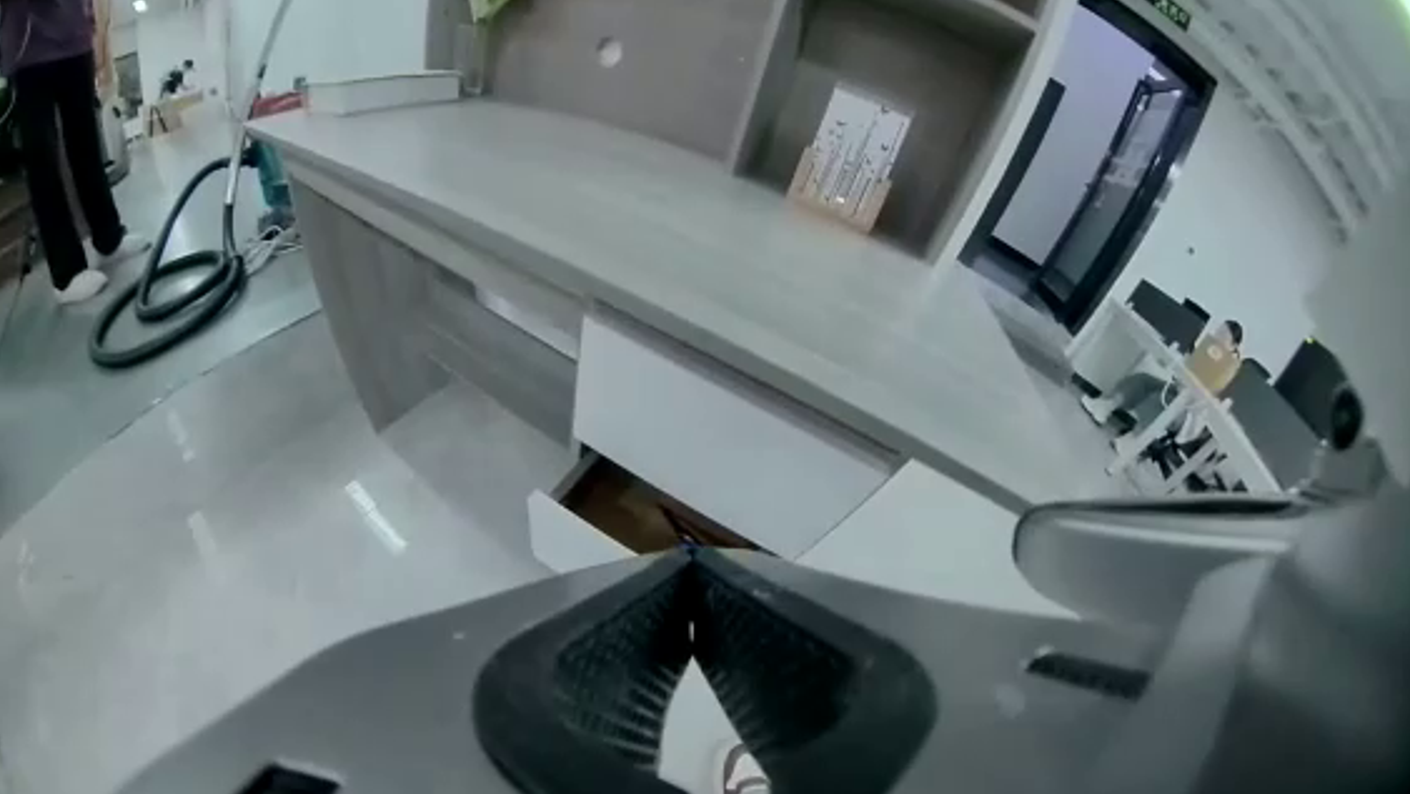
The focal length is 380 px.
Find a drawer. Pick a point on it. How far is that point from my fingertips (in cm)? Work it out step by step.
Where the fingertips would meet: at (705, 538), depth: about 11.0 cm
Drawer: at (727, 447), depth: about 22.7 cm
Ahead = object depth - fingertip depth = 22.7 - 11.0 = 11.7 cm
Right of the fingertips: about 2.1 cm
Down from the fingertips: about -0.2 cm
Distance = sqrt(ahead^2 + right^2 + down^2) = sqrt(11.7^2 + 2.1^2 + (-0.2)^2) = 11.9 cm
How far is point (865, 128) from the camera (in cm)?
34.8
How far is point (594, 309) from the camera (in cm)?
22.3
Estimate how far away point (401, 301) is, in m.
0.704
